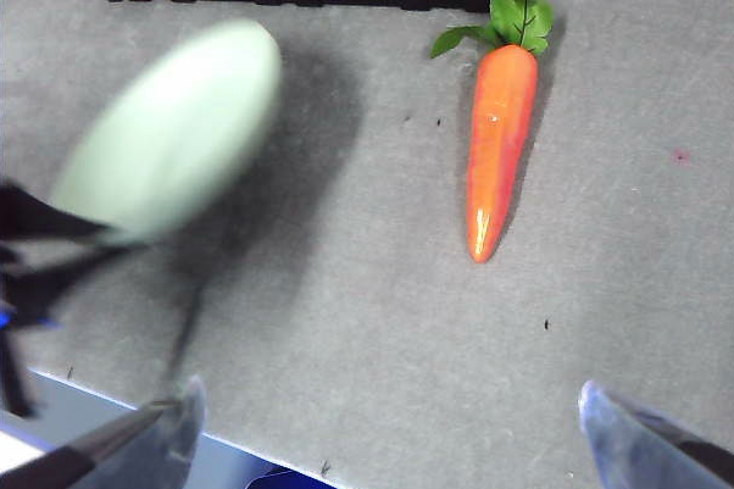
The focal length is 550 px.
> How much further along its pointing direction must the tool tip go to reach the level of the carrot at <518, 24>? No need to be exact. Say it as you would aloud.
Twenty-nine centimetres.
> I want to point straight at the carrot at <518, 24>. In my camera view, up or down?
Up.
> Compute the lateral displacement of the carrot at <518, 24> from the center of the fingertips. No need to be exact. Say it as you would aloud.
Right eight centimetres.
